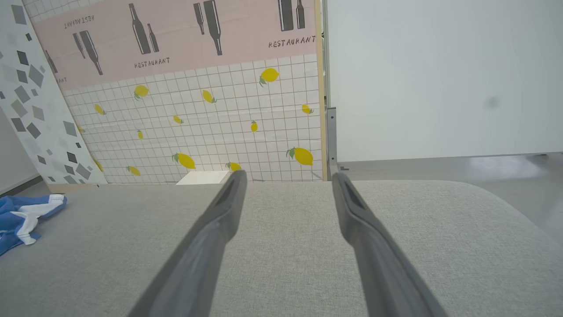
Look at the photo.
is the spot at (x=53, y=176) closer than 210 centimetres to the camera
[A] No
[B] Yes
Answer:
B
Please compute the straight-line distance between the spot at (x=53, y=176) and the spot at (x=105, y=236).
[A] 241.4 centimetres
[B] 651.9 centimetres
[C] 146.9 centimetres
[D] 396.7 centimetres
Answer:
C
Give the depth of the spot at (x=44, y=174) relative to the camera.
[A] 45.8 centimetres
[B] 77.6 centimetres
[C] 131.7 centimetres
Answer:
C
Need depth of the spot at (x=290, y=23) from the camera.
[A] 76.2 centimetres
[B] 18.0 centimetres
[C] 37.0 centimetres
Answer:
A
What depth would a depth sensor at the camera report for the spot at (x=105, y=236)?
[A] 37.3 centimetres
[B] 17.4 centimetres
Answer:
A
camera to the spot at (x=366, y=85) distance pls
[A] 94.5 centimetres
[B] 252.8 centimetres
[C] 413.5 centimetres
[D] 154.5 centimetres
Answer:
A
